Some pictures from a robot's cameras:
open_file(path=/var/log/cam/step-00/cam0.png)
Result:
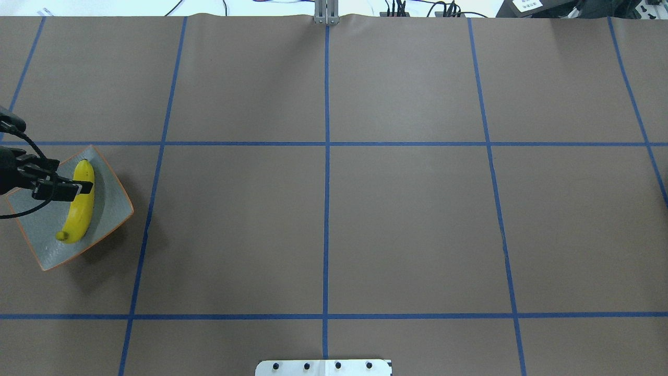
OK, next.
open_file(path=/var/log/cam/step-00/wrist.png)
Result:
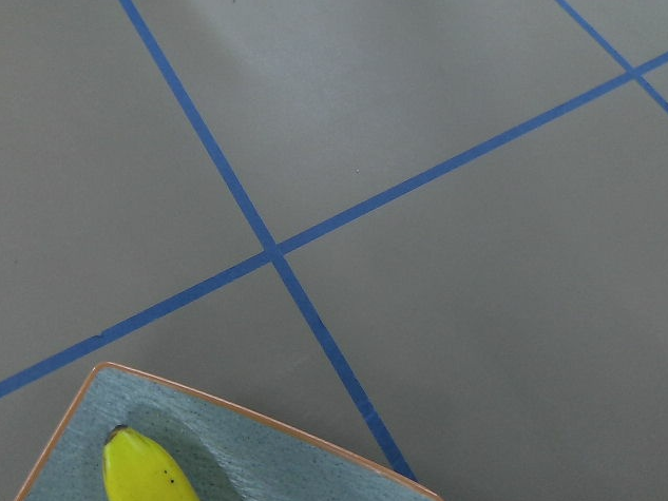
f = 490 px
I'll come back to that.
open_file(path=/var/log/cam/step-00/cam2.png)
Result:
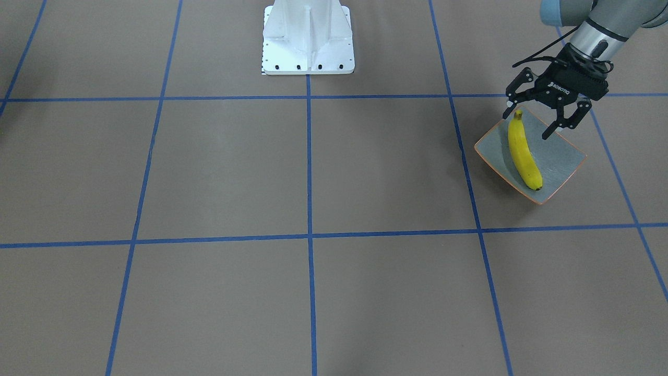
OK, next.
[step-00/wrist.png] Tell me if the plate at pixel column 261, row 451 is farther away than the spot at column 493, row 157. No
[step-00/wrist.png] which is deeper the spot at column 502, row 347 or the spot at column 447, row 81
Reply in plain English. In terms of distance to the camera, between the spot at column 502, row 347 and the spot at column 447, row 81 the larger belongs to the spot at column 447, row 81.
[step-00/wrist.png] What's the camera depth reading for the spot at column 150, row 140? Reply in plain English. The spot at column 150, row 140 appears at a camera distance of 15.9 inches.
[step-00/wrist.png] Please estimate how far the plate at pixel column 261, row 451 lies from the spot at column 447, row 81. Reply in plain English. The spot at column 447, row 81 lies at a distance from the plate at pixel column 261, row 451 of about 14.2 inches.
